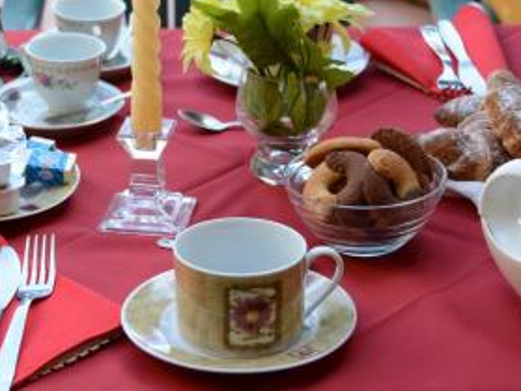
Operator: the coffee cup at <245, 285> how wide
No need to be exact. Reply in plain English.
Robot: To grasp the coffee cup at <245, 285>, the gripper must open about 0.1 meters.
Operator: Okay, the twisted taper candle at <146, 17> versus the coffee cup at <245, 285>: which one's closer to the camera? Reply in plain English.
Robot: Between the twisted taper candle at <146, 17> and the coffee cup at <245, 285>, the lens is nearest to the coffee cup.
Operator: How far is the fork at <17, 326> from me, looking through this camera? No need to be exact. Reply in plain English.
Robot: The depth of the fork at <17, 326> is 1.6 meters.
